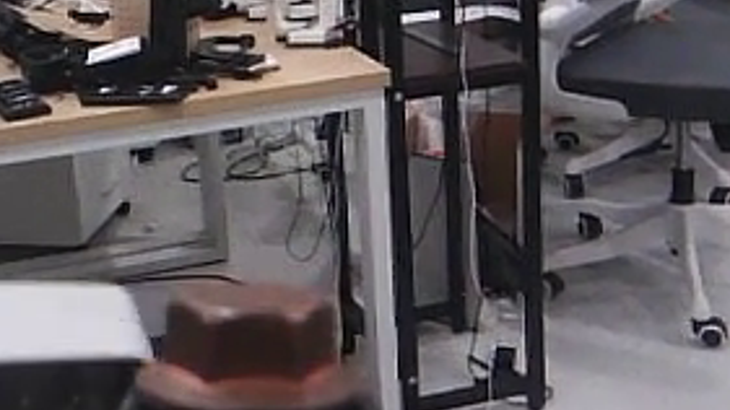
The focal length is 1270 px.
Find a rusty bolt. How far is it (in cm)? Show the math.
Pixel: (250, 349)
Edge pixels: (164, 349), (336, 349)
Size in the image = 336 − 164 = 172 px
Actual size ≈ 1.5 cm
Distance = focal length × actual size / size in the image = 1270 × 1.5 / 172 = 11.1 cm
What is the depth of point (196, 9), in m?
1.905
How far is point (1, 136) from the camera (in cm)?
165.6
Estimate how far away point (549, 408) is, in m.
2.226
